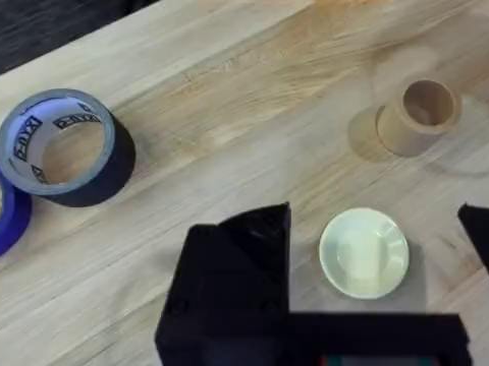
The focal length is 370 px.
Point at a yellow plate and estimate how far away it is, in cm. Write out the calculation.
Location: (364, 245)
Edges: (364, 208), (364, 298)
Size in pixels = 298 − 208 = 90 px
True size ≈ 7.8 cm
Distance from the camera = focal length × true size ÷ size in pixels = 370 × 7.8 ÷ 90 = 32.1 cm
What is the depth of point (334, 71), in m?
0.384
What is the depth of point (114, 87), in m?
0.367
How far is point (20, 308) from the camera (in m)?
0.312
